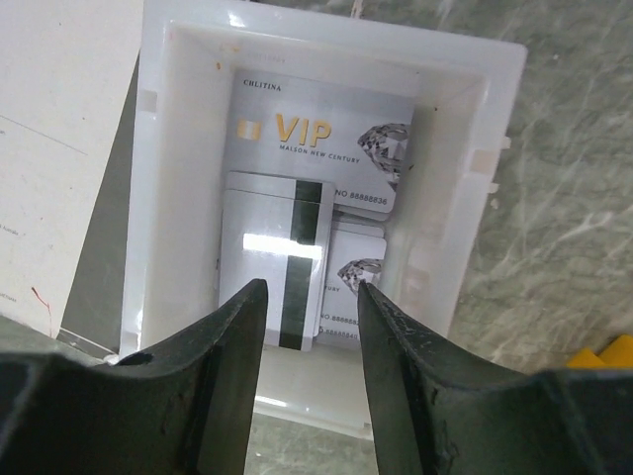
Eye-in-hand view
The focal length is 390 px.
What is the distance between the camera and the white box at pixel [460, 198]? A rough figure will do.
Looks like 0.12 metres.
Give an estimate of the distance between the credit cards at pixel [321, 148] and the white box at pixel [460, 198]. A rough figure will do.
0.08 metres or so.
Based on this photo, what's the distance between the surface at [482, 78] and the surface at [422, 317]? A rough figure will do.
Straight line: 0.08 metres.
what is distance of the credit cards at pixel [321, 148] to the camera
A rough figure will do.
About 0.18 metres from the camera.
